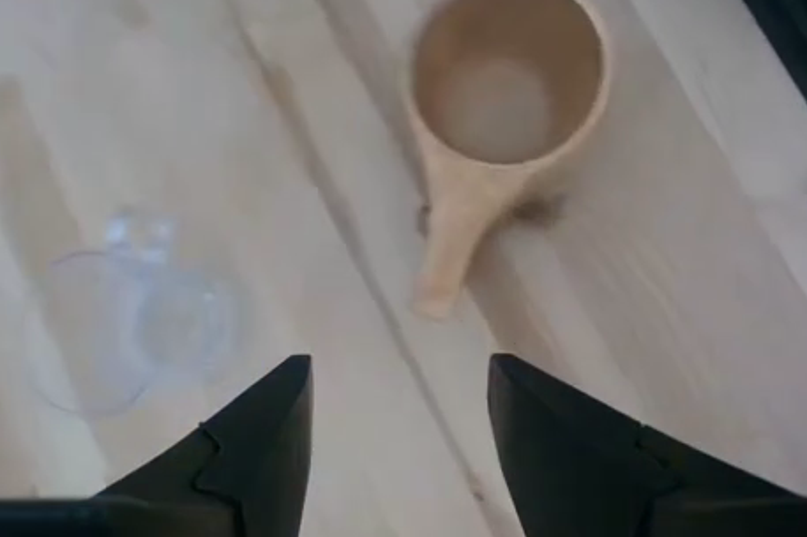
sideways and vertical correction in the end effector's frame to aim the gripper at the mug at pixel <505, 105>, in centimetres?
right by 7.0cm; up by 4.2cm
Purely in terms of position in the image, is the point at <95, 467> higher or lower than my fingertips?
lower
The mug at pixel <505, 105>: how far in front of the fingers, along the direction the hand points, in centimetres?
21.4cm
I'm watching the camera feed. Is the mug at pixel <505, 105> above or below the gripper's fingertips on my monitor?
above
